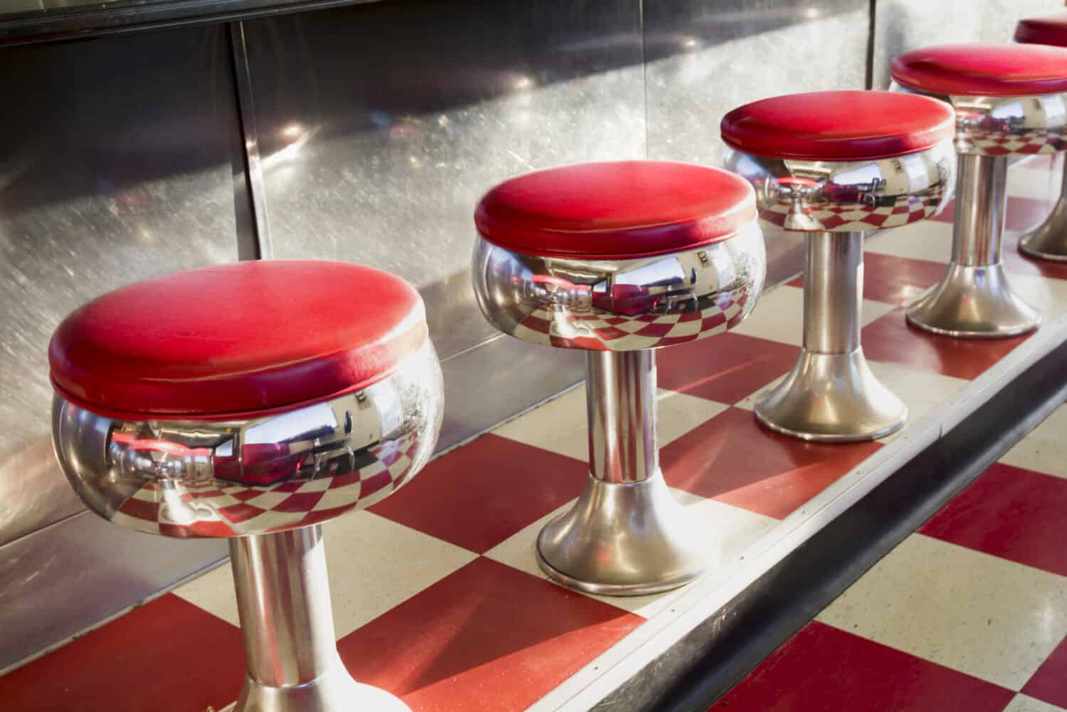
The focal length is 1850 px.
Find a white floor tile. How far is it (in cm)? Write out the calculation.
Location: (353, 571)
Opposite edges: (178, 594), (471, 552)
Span in pixels = √((471 − 178)² + (594 − 552)²) = 296 px
Real span ≈ 38.8 cm
Distance from the camera = focal length × real span / span in pixels = 1850 × 38.8 / 296 = 242.5 cm
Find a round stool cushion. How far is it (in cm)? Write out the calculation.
Location: (237, 341)
Opposite edges: (51, 363), (422, 315)
Span in pixels = √((422 − 51)² + (363 − 315)²) = 374 px
Real span ≈ 35.8 cm
Distance from the camera = focal length × real span / span in pixels = 1850 × 35.8 / 374 = 177.1 cm
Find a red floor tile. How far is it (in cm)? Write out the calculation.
Location: (755, 463)
Opposite edges: (659, 459), (877, 448)
Span in pixels = √((877 − 659)² + (459 − 448)²) = 218 px
Real span ≈ 31.2 cm
Distance from the camera = focal length × real span / span in pixels = 1850 × 31.2 / 218 = 264.8 cm
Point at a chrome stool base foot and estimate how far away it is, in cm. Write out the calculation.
Location: (622, 540)
Opposite edges: (537, 545), (701, 538)
Span in pixels = √((701 − 537)² + (545 − 538)²) = 164 px
Real span ≈ 21.0 cm
Distance from the camera = focal length × real span / span in pixels = 1850 × 21.0 / 164 = 236.9 cm
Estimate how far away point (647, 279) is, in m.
2.033
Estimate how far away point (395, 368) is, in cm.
179.5
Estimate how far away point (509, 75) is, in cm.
268.4
